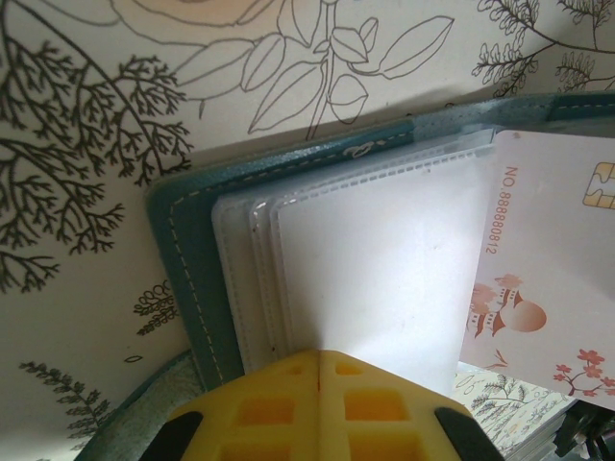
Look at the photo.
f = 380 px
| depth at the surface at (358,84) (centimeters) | 7.5 |
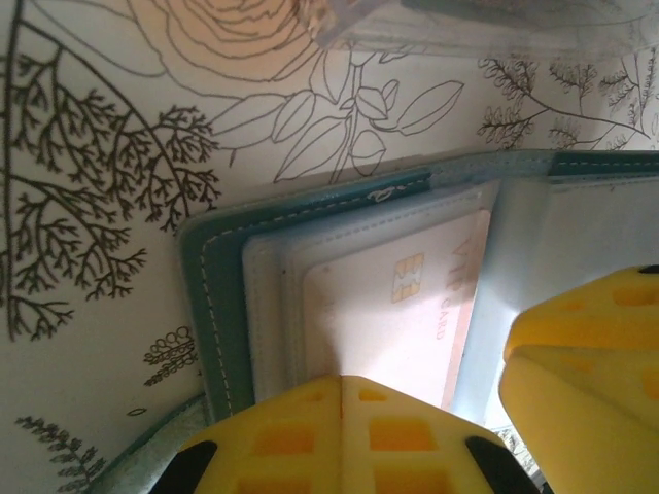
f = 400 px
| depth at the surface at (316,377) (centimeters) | 8.8 |
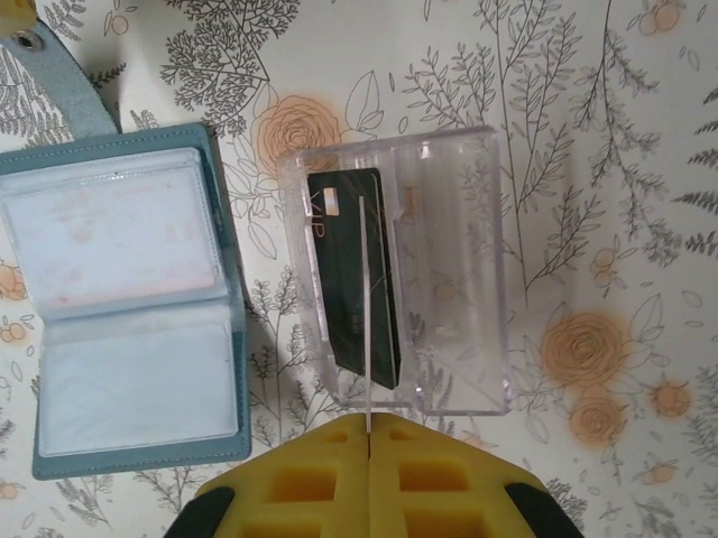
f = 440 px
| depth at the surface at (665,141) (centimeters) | 19.5 |
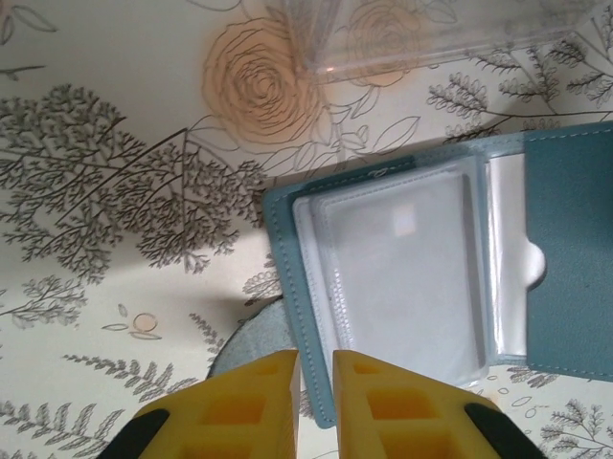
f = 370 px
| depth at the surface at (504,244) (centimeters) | 14.3 |
